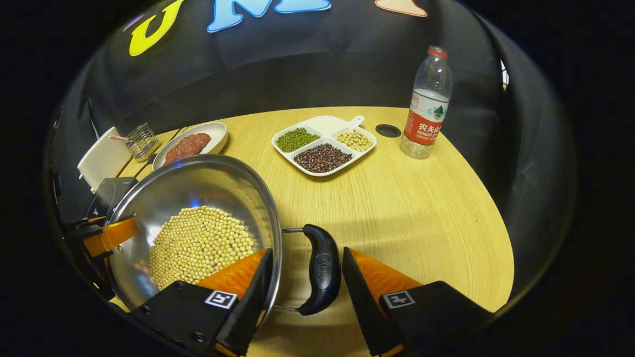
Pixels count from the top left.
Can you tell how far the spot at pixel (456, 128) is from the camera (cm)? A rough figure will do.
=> 45 cm.
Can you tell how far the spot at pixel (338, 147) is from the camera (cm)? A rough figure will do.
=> 29 cm.
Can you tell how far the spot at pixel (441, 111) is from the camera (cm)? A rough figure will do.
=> 20 cm.
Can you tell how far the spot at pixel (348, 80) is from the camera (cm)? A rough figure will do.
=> 42 cm.
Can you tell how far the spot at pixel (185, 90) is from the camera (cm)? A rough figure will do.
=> 41 cm.
